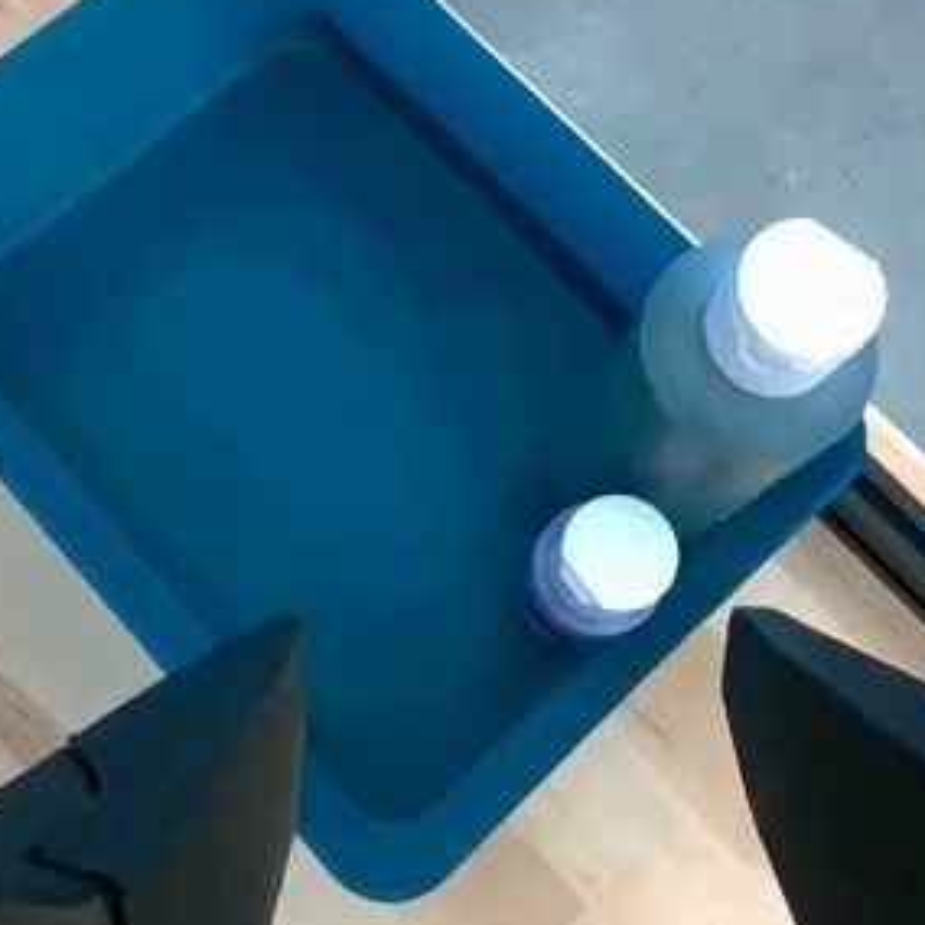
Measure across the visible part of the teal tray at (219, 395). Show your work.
Physical size ≈ 25.1 cm
Edge pixels: (52, 27), (627, 688)
Size in pixels = √((627 − 52)² + (688 − 27)²) = 876 px
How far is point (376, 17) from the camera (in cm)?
34.9
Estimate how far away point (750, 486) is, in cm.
23.4
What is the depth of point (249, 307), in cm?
36.0
